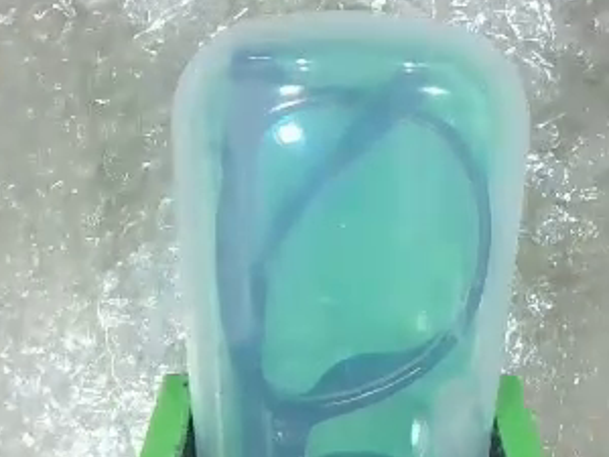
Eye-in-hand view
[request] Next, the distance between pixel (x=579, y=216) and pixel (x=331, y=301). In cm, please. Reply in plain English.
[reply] As the crow flies, pixel (x=579, y=216) to pixel (x=331, y=301) is 6.2 cm.
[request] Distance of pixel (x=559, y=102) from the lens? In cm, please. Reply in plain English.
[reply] Pixel (x=559, y=102) sits 14.3 cm from the camera.
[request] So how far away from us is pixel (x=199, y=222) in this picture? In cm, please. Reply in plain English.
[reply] The distance from the camera to pixel (x=199, y=222) is 12.7 cm.
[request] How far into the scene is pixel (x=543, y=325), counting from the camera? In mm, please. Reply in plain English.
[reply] The depth of pixel (x=543, y=325) is 161 mm.
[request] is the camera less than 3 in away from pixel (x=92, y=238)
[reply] Nope
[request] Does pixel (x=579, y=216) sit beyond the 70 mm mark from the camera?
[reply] Yep
